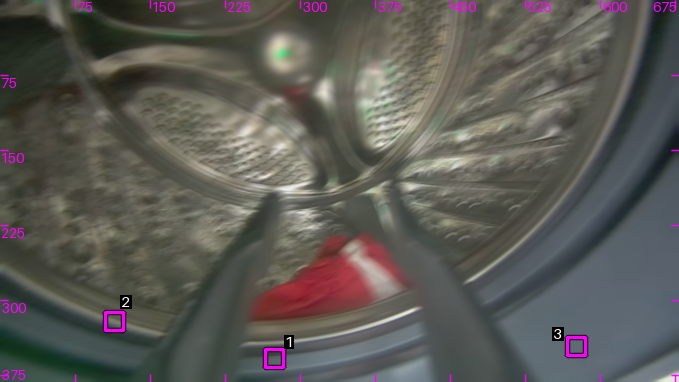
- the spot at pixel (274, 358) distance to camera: 200 mm
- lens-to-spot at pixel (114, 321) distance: 150 mm
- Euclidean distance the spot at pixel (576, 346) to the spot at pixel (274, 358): 196 mm
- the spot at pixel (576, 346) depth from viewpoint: 138 mm
